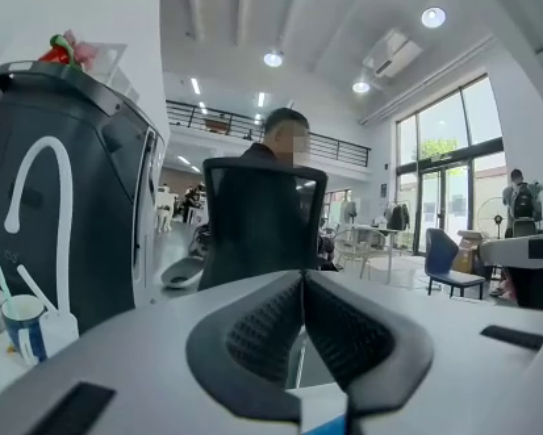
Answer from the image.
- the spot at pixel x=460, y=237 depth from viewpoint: 327 centimeters.
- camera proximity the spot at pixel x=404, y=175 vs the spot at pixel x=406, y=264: The spot at pixel x=406, y=264.
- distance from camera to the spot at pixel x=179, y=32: 425 centimeters.
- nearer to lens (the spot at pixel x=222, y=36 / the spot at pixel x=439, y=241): The spot at pixel x=439, y=241.
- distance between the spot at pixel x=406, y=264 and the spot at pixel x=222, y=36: 787 centimeters.
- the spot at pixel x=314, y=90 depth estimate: 557 centimeters.
